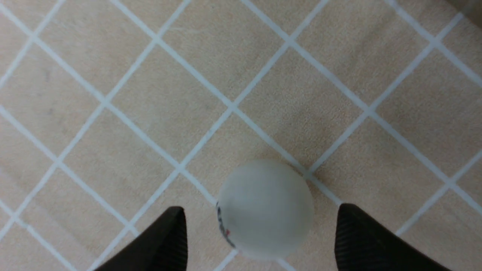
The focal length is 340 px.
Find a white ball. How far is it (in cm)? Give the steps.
Pixel: (265, 202)
Opposite edges: (218, 214), (313, 204)
Size in the image = sqrt((313 - 218)^2 + (214 - 204)^2) = 96 px
Real size ≈ 3.7 cm
Distance = focal length * real size / size in the image = 340 * 3.7 / 96 = 13.1 cm
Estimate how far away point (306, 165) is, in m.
0.158
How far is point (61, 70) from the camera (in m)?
0.166
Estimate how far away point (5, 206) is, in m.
0.177
